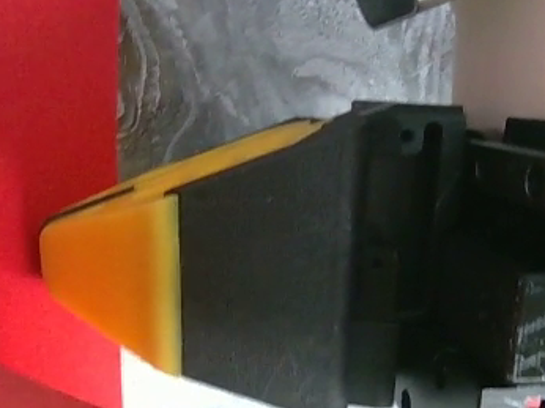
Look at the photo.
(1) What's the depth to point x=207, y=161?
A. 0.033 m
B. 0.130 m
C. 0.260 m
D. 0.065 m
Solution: B. 0.130 m
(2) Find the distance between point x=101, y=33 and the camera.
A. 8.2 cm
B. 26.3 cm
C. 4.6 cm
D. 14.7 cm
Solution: D. 14.7 cm
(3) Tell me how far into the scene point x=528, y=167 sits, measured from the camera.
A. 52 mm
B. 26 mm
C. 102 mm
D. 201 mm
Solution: C. 102 mm
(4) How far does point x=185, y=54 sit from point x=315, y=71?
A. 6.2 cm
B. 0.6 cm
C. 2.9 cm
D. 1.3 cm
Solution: A. 6.2 cm
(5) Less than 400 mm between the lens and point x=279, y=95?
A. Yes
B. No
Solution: A. Yes
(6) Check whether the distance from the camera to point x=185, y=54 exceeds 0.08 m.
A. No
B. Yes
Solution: B. Yes
